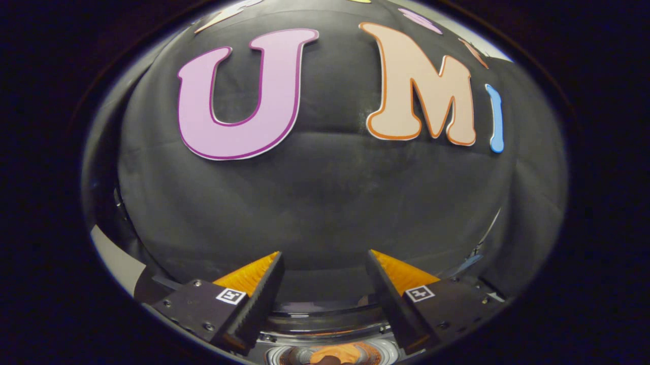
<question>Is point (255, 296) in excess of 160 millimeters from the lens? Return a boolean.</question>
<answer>false</answer>
